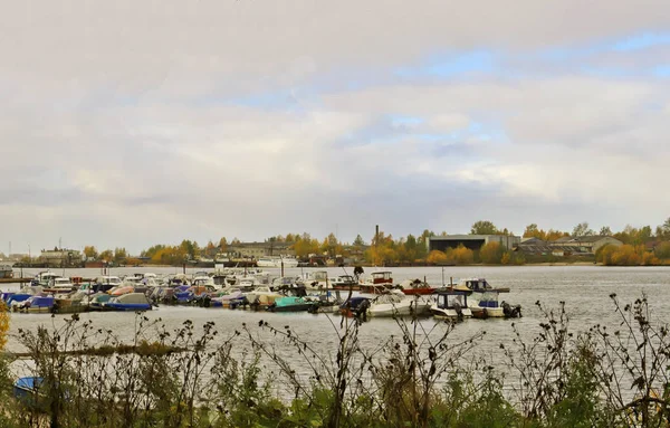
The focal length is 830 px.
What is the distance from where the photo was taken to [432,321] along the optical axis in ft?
194

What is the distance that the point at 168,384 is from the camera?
25.5 ft

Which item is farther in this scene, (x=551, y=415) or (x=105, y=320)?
(x=105, y=320)

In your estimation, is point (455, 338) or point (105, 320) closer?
point (455, 338)

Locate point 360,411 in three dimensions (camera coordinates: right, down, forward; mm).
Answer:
(238, 1871, 7883)

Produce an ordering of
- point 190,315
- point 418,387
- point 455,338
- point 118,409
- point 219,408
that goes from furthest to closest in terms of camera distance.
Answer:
point 190,315 > point 455,338 > point 418,387 > point 118,409 > point 219,408

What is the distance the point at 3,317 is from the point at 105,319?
136 ft

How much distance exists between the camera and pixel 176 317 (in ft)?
216

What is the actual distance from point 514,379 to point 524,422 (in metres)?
20.9

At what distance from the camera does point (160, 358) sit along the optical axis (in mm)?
8039

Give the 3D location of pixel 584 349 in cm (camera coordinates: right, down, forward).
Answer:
(223, 121, 744)

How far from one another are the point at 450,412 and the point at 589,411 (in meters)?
1.34

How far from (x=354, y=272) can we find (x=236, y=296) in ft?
240

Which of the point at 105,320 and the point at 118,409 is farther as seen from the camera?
the point at 105,320

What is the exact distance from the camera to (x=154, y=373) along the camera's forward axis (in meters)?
7.87

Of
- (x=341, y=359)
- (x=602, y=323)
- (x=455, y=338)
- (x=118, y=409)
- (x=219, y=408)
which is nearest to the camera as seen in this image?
(x=341, y=359)

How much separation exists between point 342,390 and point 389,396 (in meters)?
0.93

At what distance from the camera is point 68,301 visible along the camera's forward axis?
74.9m

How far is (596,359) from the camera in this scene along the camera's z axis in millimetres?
7727

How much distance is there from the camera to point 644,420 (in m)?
6.29

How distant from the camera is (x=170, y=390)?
7.85 m

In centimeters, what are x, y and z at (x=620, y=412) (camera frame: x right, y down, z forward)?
(227, 158, 663)

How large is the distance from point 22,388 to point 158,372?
3.04 meters
